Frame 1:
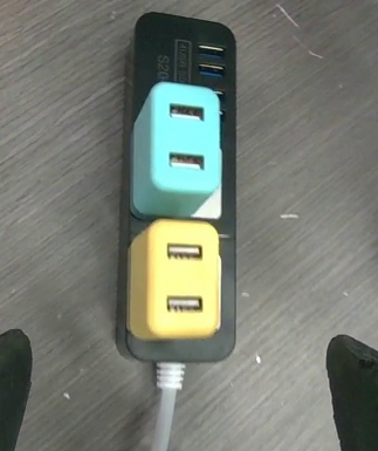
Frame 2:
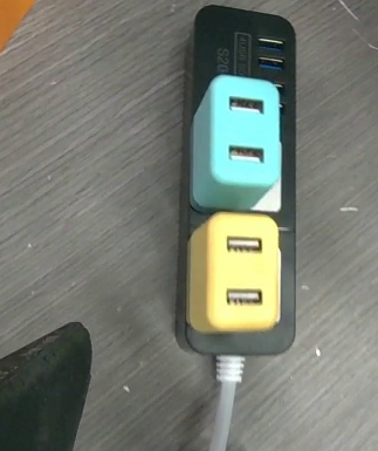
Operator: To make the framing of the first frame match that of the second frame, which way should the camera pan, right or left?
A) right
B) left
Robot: B
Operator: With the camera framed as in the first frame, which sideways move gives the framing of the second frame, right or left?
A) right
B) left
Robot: B
